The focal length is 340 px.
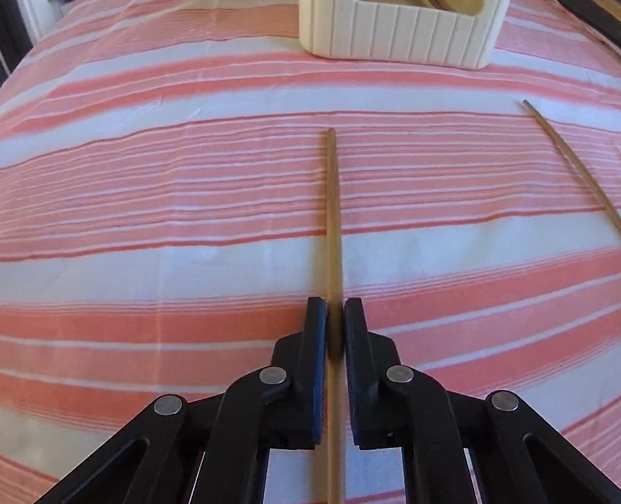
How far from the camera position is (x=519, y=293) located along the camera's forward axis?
0.132 m

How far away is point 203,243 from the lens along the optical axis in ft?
0.475

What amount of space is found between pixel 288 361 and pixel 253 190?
0.093 m

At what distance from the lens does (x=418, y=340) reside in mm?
125

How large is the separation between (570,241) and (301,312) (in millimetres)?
147

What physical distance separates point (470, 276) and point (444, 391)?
79 millimetres

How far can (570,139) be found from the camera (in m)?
0.188

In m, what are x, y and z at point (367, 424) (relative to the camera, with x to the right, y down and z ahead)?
(0.012, 0.039, 0.069)

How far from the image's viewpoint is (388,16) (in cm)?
18.6

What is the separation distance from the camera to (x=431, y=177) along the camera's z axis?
164mm

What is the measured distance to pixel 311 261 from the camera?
0.464 feet

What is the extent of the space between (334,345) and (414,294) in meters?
0.041

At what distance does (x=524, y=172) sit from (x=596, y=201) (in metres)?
0.061

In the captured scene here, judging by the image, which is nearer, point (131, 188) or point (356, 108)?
point (131, 188)

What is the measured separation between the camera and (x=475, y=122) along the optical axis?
18.7 centimetres

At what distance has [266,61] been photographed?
0.214 metres

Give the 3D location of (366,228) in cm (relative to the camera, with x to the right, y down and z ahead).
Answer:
(2.5, -1.1, 14.9)

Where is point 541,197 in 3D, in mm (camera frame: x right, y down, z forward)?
(131, -28, 159)

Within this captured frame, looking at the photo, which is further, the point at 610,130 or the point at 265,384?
the point at 610,130

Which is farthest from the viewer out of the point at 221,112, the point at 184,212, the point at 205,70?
the point at 205,70

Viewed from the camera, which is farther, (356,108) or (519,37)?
(519,37)

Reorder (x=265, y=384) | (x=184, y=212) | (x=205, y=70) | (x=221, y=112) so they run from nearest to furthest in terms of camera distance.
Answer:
(x=265, y=384)
(x=184, y=212)
(x=221, y=112)
(x=205, y=70)

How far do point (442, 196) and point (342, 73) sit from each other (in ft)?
0.376
